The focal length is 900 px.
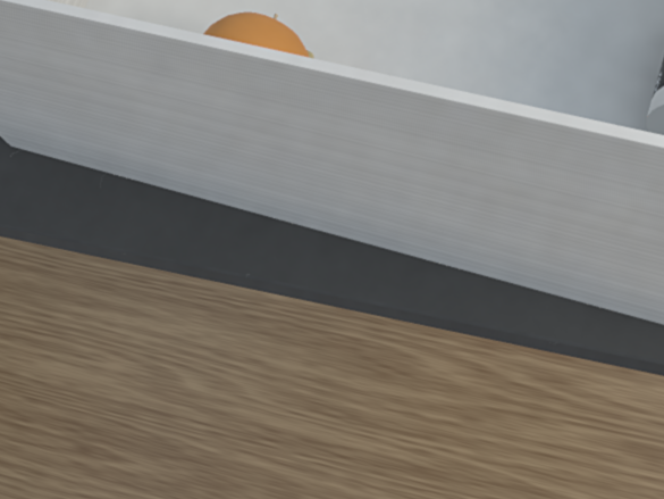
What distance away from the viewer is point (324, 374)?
1.554m

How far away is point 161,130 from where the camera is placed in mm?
554

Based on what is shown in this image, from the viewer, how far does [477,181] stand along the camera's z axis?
1.518 feet

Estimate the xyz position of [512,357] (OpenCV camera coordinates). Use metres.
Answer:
(0.303, 0.181, 1.506)

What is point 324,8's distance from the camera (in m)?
0.691

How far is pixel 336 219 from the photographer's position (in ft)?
1.950

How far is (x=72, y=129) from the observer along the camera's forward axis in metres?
0.612

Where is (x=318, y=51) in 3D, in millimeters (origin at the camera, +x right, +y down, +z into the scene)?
(-10, -148, 678)

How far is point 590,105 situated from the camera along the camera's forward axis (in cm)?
62.1

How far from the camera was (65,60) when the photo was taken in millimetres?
507

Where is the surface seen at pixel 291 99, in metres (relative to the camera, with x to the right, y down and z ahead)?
(-0.020, -0.075, 0.451)

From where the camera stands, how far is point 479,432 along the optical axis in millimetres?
1470
